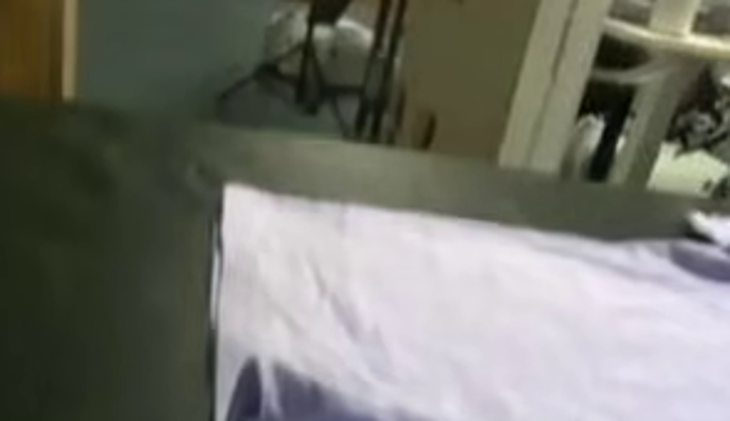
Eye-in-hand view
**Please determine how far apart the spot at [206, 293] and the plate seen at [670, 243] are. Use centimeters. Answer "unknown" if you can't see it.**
unknown

**Which of the shirt seen at [657, 360] and the spot at [355, 35] is the camera farther from? Answer "unknown" if you can't see it.**
the spot at [355, 35]

